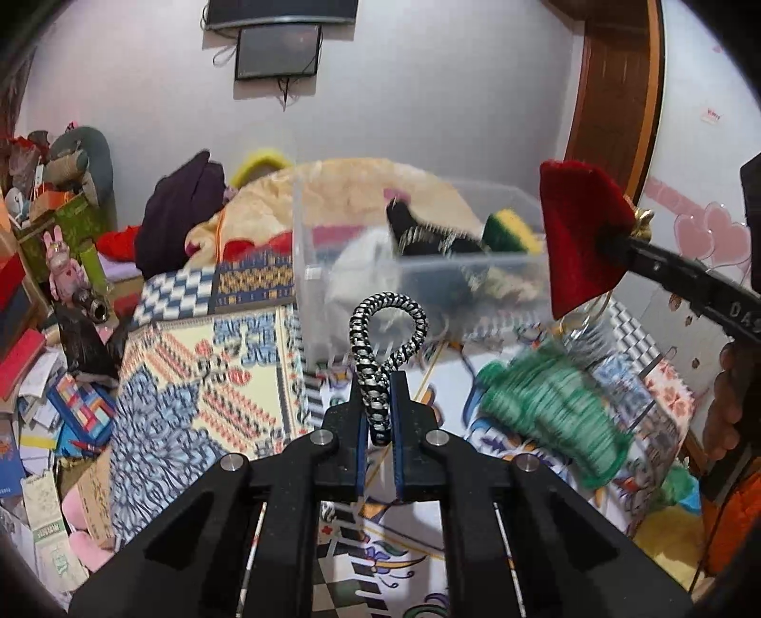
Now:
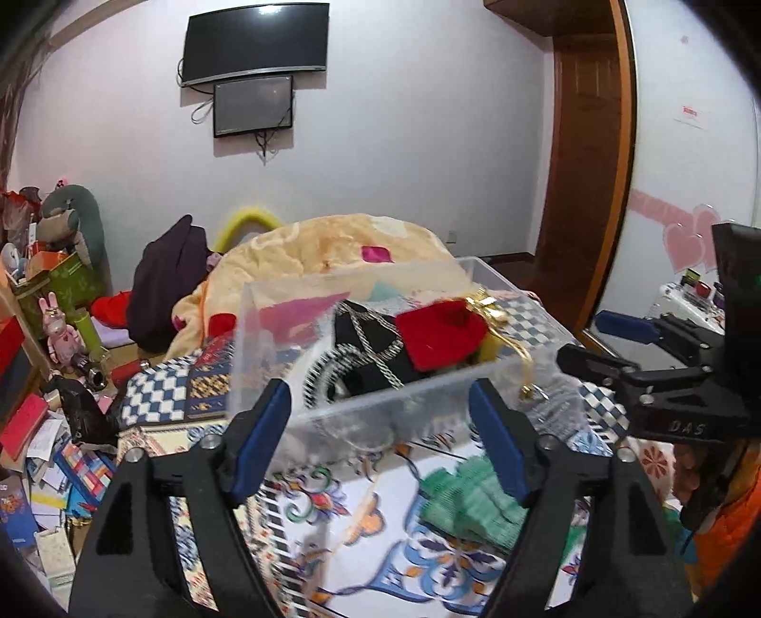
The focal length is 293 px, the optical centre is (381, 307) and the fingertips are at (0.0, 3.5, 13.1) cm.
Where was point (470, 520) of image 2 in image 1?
[535, 410]
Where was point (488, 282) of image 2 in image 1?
[526, 212]
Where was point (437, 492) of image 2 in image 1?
[498, 381]
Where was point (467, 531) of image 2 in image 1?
[532, 421]
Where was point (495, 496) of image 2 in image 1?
[558, 385]
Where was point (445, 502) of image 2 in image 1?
[507, 392]
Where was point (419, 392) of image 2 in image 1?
[481, 264]
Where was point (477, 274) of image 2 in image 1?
[515, 205]
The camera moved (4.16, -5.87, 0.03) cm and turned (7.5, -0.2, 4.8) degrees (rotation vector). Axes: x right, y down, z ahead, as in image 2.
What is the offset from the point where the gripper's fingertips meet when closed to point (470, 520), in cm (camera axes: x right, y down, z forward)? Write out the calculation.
Same point in image 1: (535, 410)
Lens distortion: large, but it has little effect on this depth
Corrected for the turn = (535, 410) rotated by (-7.5, 0.2, -4.8) degrees = (555, 441)
Disparity in x = 555 - 470 = 85 px
Pixels from centre = 555 - 381 = 174 px
Depth = (focal length * move right - pixels from centre * move ahead) / disparity = (293 * 4.16 - 174 * 0.03) / 85 = (1218.88 - 5.22) / 85 = 1213.66 / 85 = 14.3 cm
Right of the camera ~ 5.6 cm
Down from the camera ~ 13.6 cm
Offset = (right, down, depth) - fingertips = (5.6, 13.6, 14.3) - (0.0, 3.5, 13.1) = (5.6, 10.1, 1.2) cm
Would closing now pinch that exact spot? no
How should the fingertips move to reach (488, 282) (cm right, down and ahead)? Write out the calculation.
Same point in image 1: (526, 212)
Lens distortion: too large to triangulate
Depth by eye ~ 30.5 cm
Right of the camera ~ 11.8 cm
Down from the camera ~ -2.7 cm
Offset = (right, down, depth) - fingertips = (11.8, -2.7, 30.5) - (0.0, 3.5, 13.1) = (11.8, -6.2, 17.4) cm
Would closing now pinch that exact spot? no
